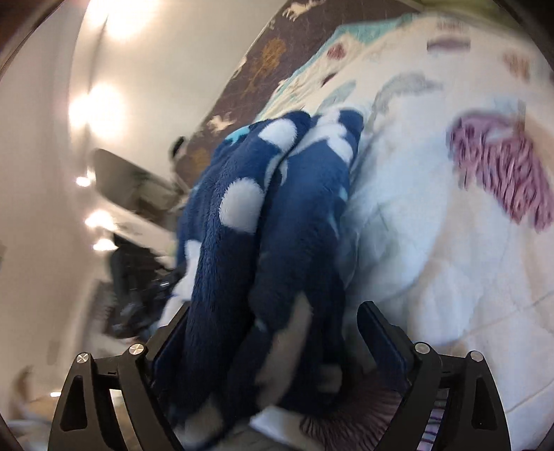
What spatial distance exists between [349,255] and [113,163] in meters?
3.548

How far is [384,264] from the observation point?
0.116 m

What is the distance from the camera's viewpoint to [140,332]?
217 mm

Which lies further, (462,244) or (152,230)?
(152,230)

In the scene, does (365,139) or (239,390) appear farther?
(365,139)

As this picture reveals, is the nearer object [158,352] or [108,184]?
[158,352]

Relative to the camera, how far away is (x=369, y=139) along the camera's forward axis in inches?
7.43

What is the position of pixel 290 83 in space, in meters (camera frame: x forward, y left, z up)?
(0.847, -0.060, 0.654)

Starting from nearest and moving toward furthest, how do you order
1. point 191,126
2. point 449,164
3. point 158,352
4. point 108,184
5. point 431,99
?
point 158,352 < point 449,164 < point 431,99 < point 191,126 < point 108,184

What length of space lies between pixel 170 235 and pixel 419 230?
10.580ft

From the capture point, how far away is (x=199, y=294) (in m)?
0.082

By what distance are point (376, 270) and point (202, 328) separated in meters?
0.100

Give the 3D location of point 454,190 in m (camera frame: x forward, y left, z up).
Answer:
(0.097, -0.106, 0.024)

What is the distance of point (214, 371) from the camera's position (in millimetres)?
72

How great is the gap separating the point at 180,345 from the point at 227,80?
162.6 cm

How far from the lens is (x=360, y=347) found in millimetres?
99

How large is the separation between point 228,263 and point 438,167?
0.464 feet

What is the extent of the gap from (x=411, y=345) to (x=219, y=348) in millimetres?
78

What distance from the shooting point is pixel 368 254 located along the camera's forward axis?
0.423 ft

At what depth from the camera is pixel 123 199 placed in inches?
122.03

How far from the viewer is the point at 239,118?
1.203 metres

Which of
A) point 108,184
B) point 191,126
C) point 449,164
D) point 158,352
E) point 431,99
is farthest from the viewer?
point 108,184

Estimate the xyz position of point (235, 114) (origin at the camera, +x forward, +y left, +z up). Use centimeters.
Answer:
(122.4, 26.1, 69.7)
